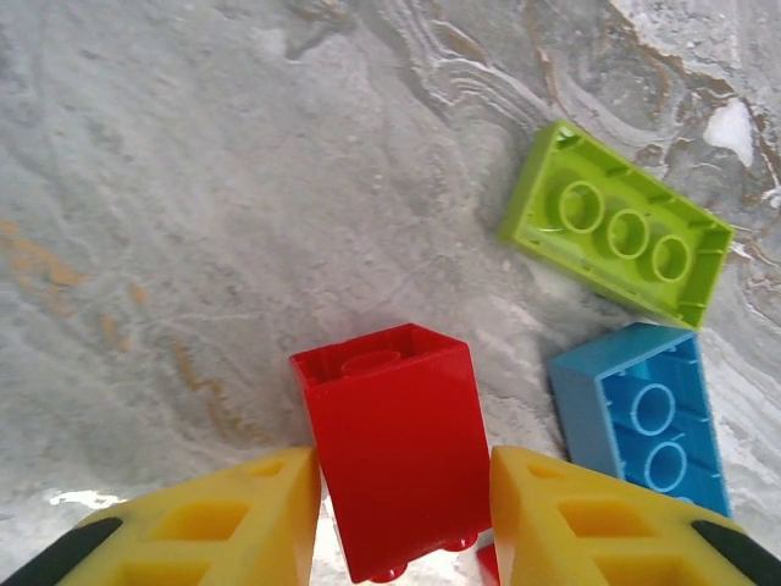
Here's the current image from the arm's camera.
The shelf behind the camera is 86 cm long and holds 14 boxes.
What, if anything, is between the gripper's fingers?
A red toy brick
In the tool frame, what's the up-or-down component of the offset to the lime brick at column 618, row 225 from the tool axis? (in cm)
up 3.3
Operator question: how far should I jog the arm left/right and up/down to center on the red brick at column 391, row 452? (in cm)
left 0.2, up 1.0
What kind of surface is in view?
It is a grey, marbled stone-like surface with white and brown veins.
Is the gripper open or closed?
Closed on an object
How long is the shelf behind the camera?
86 cm
